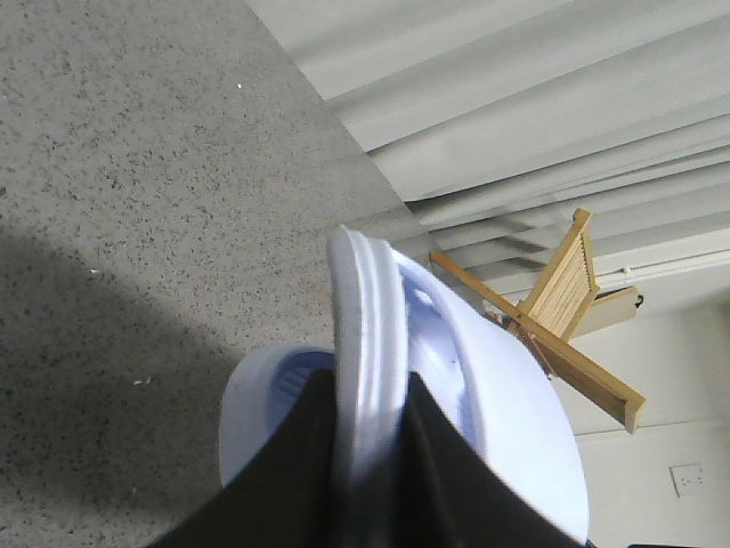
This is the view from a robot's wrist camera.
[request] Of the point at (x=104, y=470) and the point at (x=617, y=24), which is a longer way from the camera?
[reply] the point at (x=617, y=24)
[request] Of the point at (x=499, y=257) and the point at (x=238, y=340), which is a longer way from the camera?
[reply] the point at (x=499, y=257)
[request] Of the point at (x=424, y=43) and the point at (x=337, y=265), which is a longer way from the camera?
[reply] the point at (x=424, y=43)
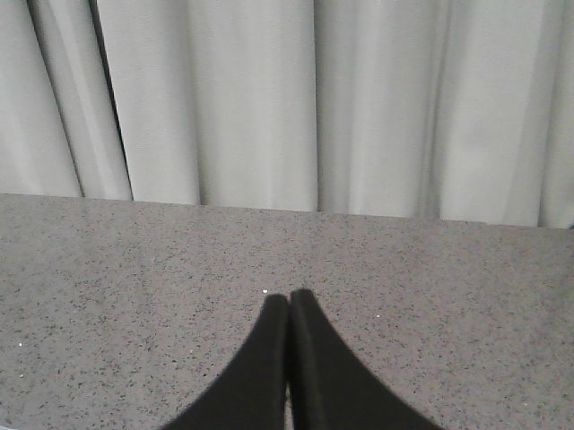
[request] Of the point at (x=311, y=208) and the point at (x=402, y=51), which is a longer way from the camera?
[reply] the point at (x=311, y=208)
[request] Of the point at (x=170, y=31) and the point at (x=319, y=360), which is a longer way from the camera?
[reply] the point at (x=170, y=31)
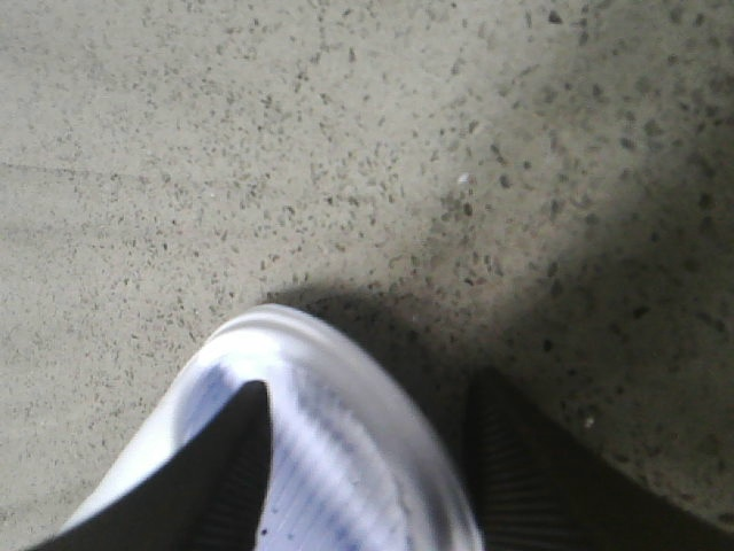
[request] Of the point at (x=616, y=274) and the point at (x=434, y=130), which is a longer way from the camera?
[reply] the point at (x=434, y=130)
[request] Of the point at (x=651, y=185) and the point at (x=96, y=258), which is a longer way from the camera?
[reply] the point at (x=96, y=258)
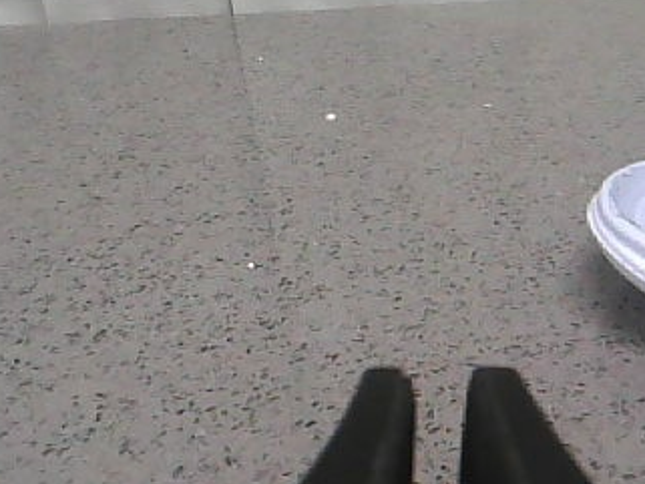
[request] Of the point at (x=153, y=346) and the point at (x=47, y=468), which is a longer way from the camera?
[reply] the point at (x=153, y=346)
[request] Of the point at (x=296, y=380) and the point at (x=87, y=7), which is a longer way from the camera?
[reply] the point at (x=87, y=7)
